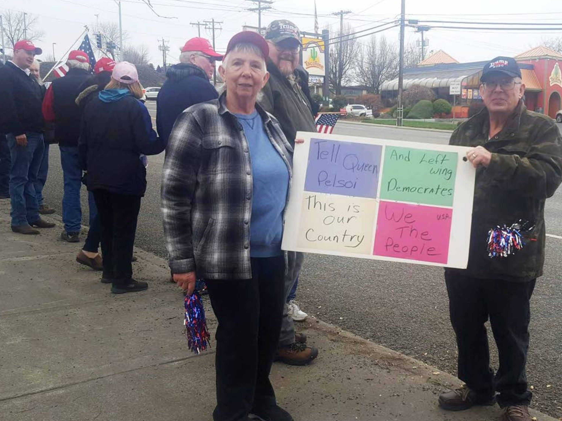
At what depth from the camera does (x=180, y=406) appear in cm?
351

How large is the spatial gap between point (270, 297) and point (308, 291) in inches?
106

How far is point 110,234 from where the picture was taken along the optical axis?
5698 millimetres

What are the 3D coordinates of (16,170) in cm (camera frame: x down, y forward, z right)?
(-47, 758, -307)

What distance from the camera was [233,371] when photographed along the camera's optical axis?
3.08 m

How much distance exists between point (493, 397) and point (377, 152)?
148cm

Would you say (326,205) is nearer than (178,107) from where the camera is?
Yes

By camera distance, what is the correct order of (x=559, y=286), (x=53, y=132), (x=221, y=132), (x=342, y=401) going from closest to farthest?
1. (x=221, y=132)
2. (x=342, y=401)
3. (x=559, y=286)
4. (x=53, y=132)

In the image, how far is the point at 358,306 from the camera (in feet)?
17.7

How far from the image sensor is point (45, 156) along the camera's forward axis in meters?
8.66

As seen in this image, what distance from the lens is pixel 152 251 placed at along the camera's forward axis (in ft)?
23.6

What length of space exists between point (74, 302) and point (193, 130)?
2911 millimetres

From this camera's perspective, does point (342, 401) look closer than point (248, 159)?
No

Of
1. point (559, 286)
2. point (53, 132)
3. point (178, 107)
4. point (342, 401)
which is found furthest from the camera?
point (53, 132)

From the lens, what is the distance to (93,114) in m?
5.43

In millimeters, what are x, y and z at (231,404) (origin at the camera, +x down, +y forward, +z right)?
(926, 3099, -234)

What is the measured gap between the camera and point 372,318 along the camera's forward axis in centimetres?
510

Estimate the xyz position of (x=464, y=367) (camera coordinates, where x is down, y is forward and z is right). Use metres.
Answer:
(0.84, 3.48, 0.98)

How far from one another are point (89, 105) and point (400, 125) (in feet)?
116

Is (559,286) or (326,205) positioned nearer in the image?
(326,205)

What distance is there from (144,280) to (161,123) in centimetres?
159

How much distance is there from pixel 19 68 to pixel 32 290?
3.60 meters

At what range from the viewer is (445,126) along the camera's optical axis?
3706 cm
